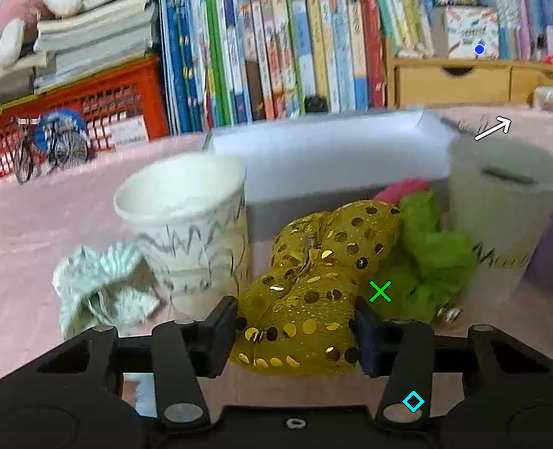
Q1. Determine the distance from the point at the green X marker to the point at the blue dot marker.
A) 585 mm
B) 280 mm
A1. A) 585 mm

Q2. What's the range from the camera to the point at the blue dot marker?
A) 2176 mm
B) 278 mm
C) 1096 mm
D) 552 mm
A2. D) 552 mm

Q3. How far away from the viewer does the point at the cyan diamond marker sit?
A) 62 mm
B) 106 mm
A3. A) 62 mm

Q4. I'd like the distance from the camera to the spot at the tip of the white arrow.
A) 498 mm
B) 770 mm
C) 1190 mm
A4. A) 498 mm

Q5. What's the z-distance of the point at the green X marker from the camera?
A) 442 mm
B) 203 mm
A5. B) 203 mm

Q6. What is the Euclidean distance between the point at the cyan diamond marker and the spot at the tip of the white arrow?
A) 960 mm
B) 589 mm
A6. B) 589 mm

